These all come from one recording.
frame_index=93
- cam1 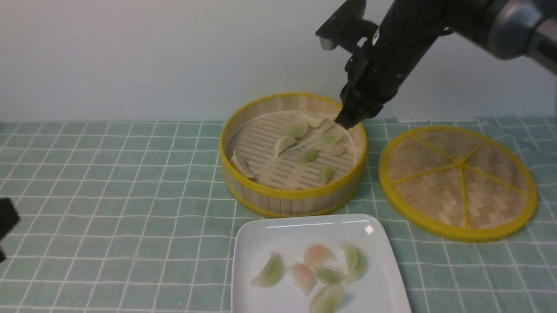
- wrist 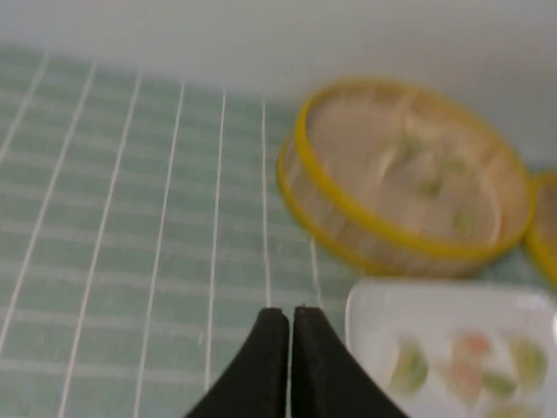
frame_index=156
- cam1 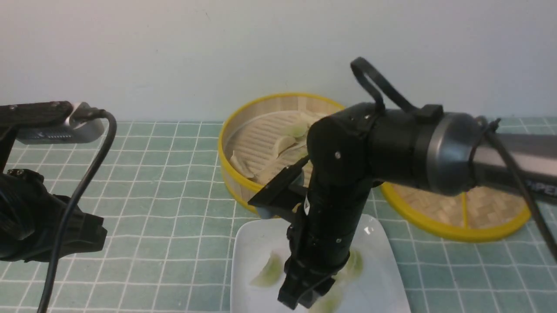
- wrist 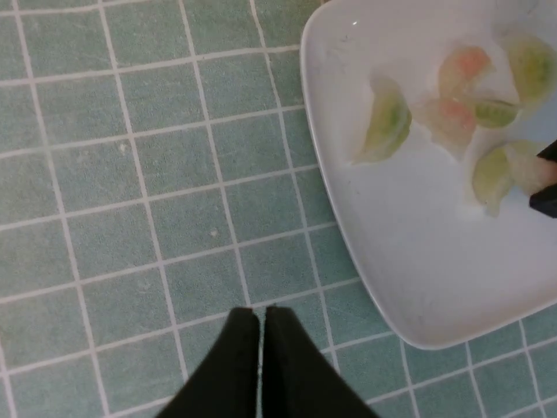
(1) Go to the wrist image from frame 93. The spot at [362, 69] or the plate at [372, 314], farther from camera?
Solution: In terms of distance to the camera, between the spot at [362, 69] and the plate at [372, 314] the larger belongs to the spot at [362, 69].
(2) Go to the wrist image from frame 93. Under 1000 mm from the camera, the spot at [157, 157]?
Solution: Yes
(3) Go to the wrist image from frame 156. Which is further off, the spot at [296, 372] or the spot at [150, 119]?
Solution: Given the spot at [296, 372] and the spot at [150, 119], the farther one from the lens is the spot at [150, 119].
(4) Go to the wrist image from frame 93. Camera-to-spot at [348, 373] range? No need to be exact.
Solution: The depth of the spot at [348, 373] is 85 mm.
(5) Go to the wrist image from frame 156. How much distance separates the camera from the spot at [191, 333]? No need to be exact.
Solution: The camera's distance to the spot at [191, 333] comes out to 315 mm.
